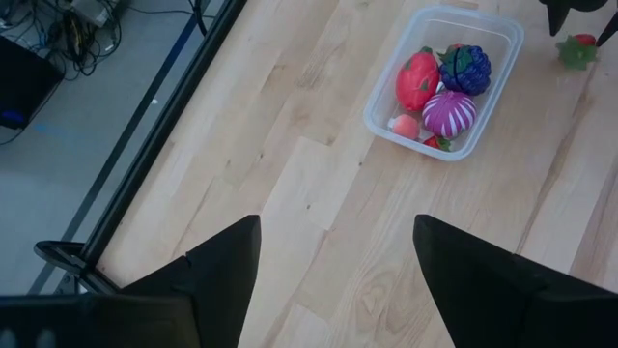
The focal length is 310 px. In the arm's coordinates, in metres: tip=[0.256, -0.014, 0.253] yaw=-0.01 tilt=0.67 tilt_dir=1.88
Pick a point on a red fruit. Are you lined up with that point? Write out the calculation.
Red fruit: pixel (417, 76)
Where the gripper would land if it went straight down: (379, 256)
Gap right in the image: about 0.057 m
Gap up in the image: about 0.192 m
Image right, in the arm's axes = (cos(yaw), sin(yaw)) = (cos(-0.01), sin(-0.01)) = (1.000, -0.010)
Image up, in the arm's axes = (-sin(yaw), cos(yaw)) = (0.010, 1.000)
Move = gap right * image right + gap up * image up = 0.057 * (1.000, -0.010) + 0.192 * (0.010, 1.000) = (0.059, 0.191) m
Goal = tip + move = (0.256, -0.014) + (0.059, 0.191) = (0.315, 0.177) m
Length of the move = sqrt(0.059^2 + 0.191^2) = 0.200 m
Lined up (within 0.02 m)? 0.200 >= 0.02, so no
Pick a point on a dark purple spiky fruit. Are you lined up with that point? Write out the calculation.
Dark purple spiky fruit: pixel (466, 64)
Where the gripper would land if it went straight down: (379, 256)
Gap right in the image: about 0.106 m
Gap up in the image: about 0.191 m
Image right, in the arm's axes = (cos(yaw), sin(yaw)) = (cos(-0.01), sin(-0.01)) = (1.000, -0.010)
Image up, in the arm's axes = (-sin(yaw), cos(yaw)) = (0.010, 1.000)
Move = gap right * image right + gap up * image up = 0.106 * (1.000, -0.010) + 0.191 * (0.010, 1.000) = (0.108, 0.190) m
Goal = tip + move = (0.256, -0.014) + (0.108, 0.190) = (0.364, 0.176) m
Length of the move = sqrt(0.108^2 + 0.190^2) = 0.219 m
Lined up (within 0.02 m)? 0.219 >= 0.02, so no
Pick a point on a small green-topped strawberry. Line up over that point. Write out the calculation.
Small green-topped strawberry: pixel (577, 48)
Where the gripper would land if it went straight down: (379, 256)
Gap right in the image: about 0.226 m
Gap up in the image: about 0.211 m
Image right, in the arm's axes = (cos(yaw), sin(yaw)) = (cos(-0.01), sin(-0.01)) = (1.000, -0.010)
Image up, in the arm's axes = (-sin(yaw), cos(yaw)) = (0.010, 1.000)
Move = gap right * image right + gap up * image up = 0.226 * (1.000, -0.010) + 0.211 * (0.010, 1.000) = (0.228, 0.209) m
Goal = tip + move = (0.256, -0.014) + (0.228, 0.209) = (0.484, 0.195) m
Length of the move = sqrt(0.228^2 + 0.209^2) = 0.309 m
Lined up before the move (within 0.02 m)? 0.309 >= 0.02, so no
